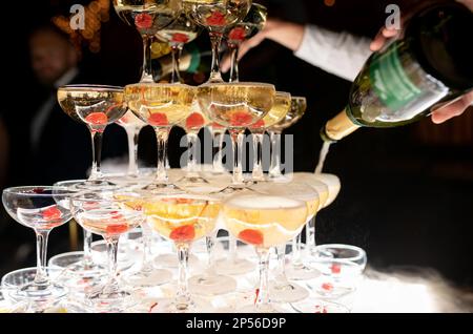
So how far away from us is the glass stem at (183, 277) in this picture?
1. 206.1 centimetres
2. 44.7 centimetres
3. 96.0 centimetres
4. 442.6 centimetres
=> 3
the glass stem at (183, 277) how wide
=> 1.1 centimetres
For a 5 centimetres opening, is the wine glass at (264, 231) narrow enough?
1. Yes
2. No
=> 2
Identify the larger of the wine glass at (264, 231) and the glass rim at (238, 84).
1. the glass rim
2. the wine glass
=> 2
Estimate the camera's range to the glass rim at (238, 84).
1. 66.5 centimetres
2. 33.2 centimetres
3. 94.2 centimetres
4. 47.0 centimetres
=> 3
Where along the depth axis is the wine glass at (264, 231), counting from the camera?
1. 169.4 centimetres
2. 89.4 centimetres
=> 2
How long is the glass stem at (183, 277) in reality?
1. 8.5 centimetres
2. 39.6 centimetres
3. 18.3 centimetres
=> 1
